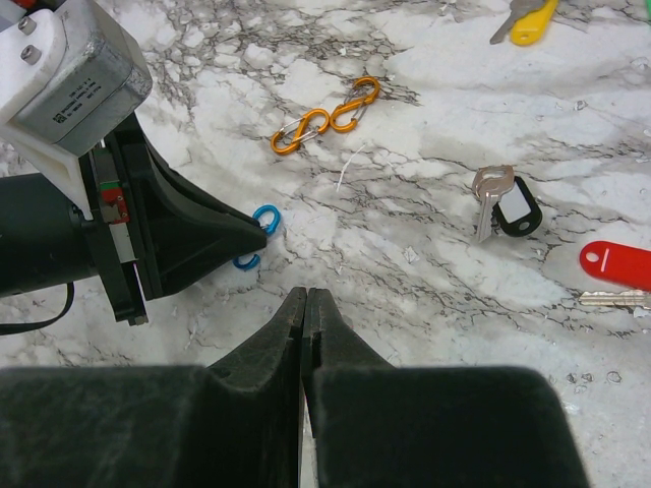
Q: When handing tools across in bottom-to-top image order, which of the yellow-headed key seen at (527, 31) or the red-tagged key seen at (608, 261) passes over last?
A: the yellow-headed key
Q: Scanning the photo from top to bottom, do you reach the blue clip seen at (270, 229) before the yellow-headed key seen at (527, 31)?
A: no
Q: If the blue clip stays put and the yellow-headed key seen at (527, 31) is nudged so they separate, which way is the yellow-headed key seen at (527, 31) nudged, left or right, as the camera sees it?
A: right
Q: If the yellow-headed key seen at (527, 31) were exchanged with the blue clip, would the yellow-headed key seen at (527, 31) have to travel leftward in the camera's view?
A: yes
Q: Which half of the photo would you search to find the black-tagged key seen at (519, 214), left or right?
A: right
